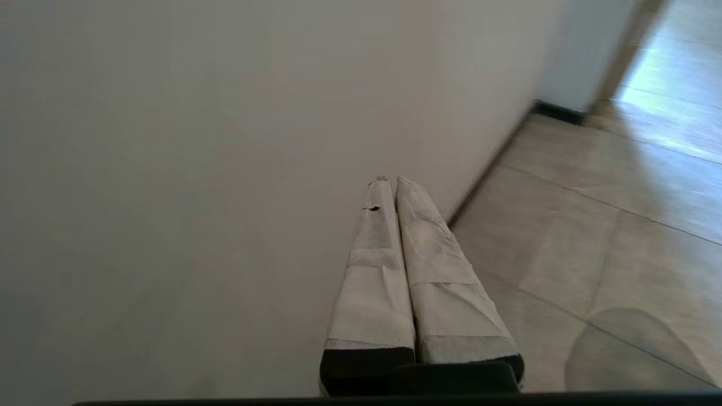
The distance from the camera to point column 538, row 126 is 131.9 cm.
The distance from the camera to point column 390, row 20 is 36.0 cm.
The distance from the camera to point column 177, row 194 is 25.2 cm.
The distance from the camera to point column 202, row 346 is 33.4 cm.
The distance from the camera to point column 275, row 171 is 32.7 cm.
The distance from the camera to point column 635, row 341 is 77.0 cm.
